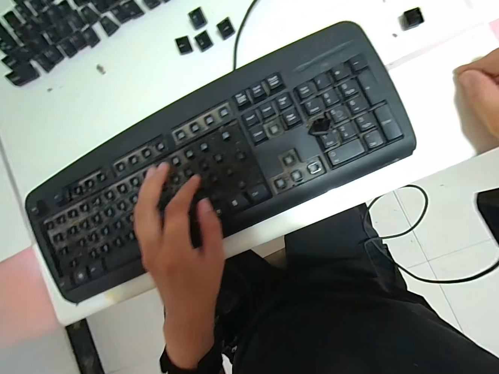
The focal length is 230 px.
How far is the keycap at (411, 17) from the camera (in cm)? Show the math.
Edge pixels: (400, 23), (422, 14)
True span ≈ 2.5 cm
Span in pixels = √((422 - 400)² + (23 - 14)²) = 24 px
Depth = focal length × true span / span in pixels = 230 × 2.5 / 24 = 24.0 cm
